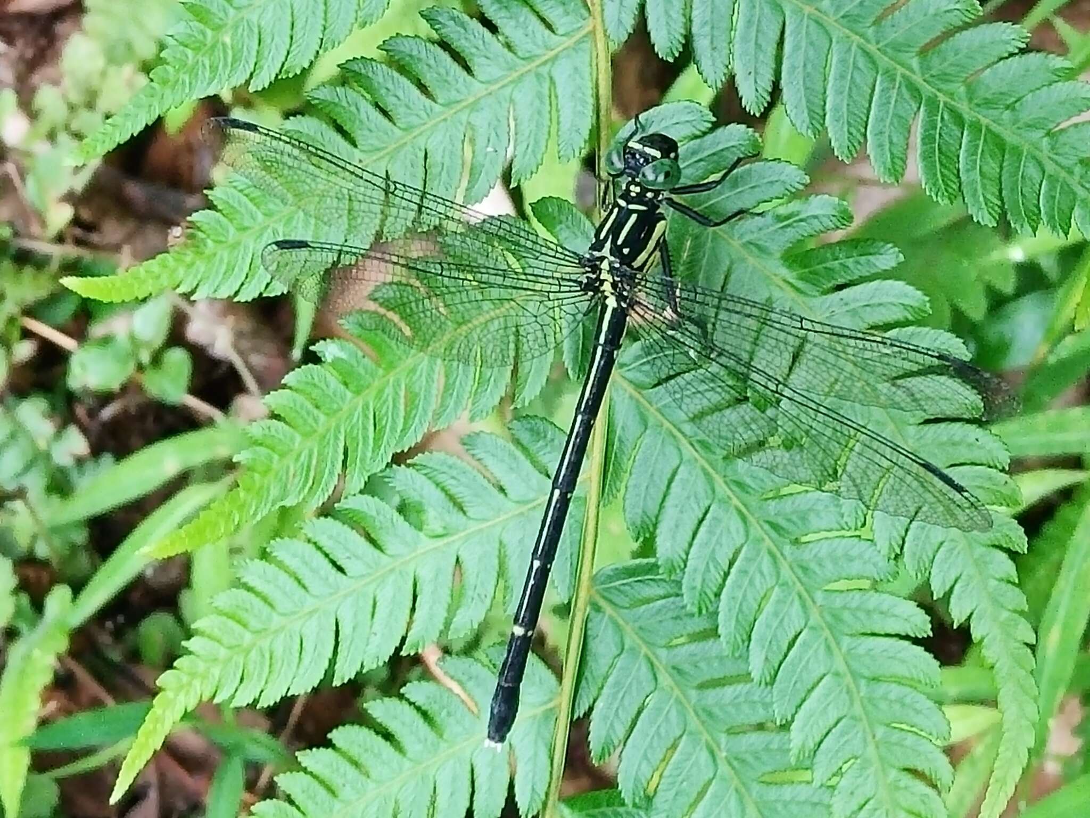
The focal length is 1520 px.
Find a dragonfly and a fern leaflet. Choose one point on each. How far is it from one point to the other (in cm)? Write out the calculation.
Dragonfly: at (616, 292), depth ≈ 16.6 cm
Fern leaflet: at (368, 582), depth ≈ 15.0 cm
Offset in the image plane ≈ 3.9 cm
Depth offset = 16.6 - 15.0 = 1.6 cm
Total distance = √(offset in the image plane² + depth offset²) = √(3.9² + 1.6²) = 4.2 cm
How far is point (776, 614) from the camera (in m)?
0.143
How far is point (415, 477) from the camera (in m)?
0.153
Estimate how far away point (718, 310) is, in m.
0.154
